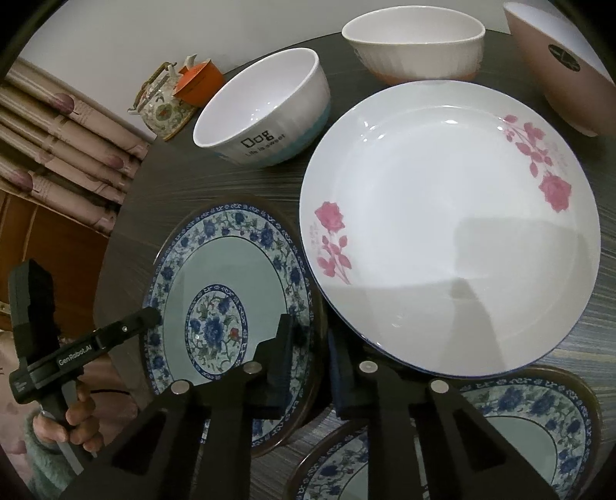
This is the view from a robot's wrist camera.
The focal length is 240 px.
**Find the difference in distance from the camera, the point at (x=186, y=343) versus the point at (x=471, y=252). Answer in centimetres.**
about 7.1 cm

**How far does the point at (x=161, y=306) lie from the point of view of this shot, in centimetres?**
about 19.0 cm

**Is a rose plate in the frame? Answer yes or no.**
yes

